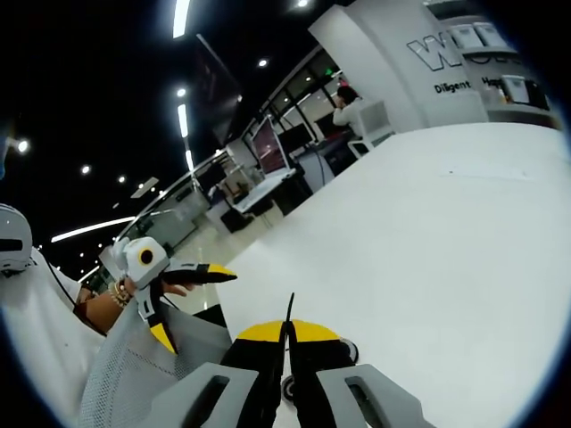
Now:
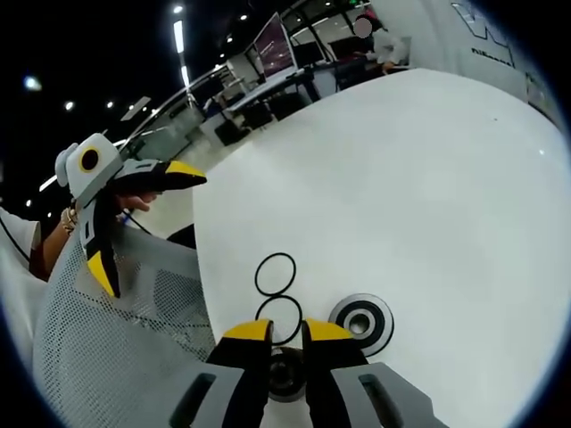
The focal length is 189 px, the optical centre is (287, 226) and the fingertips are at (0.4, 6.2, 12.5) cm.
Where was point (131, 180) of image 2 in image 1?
[178, 274]
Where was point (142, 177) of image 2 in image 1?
[187, 273]
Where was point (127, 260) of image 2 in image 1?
[175, 332]
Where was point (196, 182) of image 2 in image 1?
[229, 278]
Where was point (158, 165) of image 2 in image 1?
[200, 266]
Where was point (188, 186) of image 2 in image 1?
[223, 281]
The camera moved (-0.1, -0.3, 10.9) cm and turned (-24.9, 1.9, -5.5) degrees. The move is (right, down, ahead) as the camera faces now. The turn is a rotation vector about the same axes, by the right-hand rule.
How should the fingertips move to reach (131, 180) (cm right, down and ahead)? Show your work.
Match in image 1: (178, 274)
Lens distortion: too large to triangulate
Depth: about 16.3 cm
Right of the camera: about -18.7 cm
Down from the camera: about -5.5 cm
Offset = (right, down, depth) - fingertips = (-18.7, -5.5, 16.3) - (0.4, 6.2, 12.5) = (-19.1, -11.7, 3.8) cm
Between the fingers? no
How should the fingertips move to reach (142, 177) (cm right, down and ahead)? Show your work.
Match in image 1: (187, 273)
Lens distortion: too large to triangulate
Depth: about 16.4 cm
Right of the camera: about -16.7 cm
Down from the camera: about -5.6 cm
Offset = (right, down, depth) - fingertips = (-16.7, -5.6, 16.4) - (0.4, 6.2, 12.5) = (-17.1, -11.8, 3.9) cm
Between the fingers? no
